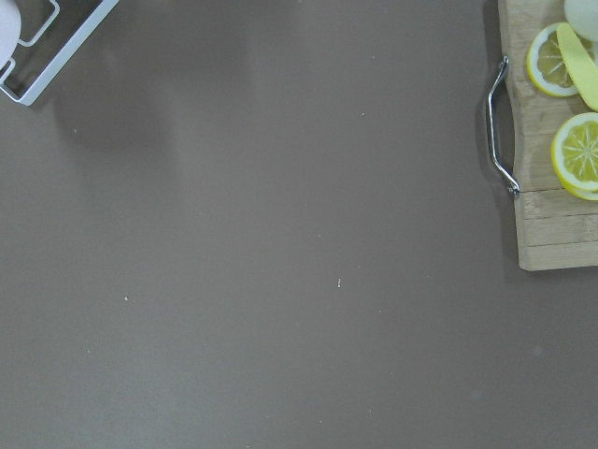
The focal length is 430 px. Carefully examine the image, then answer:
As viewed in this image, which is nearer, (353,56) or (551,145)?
(551,145)

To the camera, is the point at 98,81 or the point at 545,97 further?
the point at 98,81

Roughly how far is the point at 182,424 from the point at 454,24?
0.420m

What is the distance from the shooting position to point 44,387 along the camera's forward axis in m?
0.391

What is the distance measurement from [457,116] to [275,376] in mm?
274

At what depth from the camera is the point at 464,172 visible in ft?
1.217

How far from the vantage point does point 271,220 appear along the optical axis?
379mm

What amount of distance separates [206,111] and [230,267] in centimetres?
13.7

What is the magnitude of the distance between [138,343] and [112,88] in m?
0.226

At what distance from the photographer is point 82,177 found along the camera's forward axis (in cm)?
38.3

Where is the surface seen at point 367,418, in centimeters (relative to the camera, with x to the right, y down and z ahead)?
(6.0, 16.8, 38.1)

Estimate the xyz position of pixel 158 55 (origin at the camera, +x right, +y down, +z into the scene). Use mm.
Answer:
(-122, -149, 377)

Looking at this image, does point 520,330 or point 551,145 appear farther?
point 520,330

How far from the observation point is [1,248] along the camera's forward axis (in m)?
0.388

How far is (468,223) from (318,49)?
0.197m

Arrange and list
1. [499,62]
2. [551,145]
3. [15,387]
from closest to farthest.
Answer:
1. [551,145]
2. [499,62]
3. [15,387]

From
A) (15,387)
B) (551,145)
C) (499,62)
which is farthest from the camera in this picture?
(15,387)

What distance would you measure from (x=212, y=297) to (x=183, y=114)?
162 mm

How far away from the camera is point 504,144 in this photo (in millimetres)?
369

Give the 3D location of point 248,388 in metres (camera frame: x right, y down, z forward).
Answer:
(-0.045, 0.143, 0.384)

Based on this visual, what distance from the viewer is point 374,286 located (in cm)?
37.7

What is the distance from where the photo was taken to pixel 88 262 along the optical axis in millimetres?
386

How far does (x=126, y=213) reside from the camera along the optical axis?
383mm
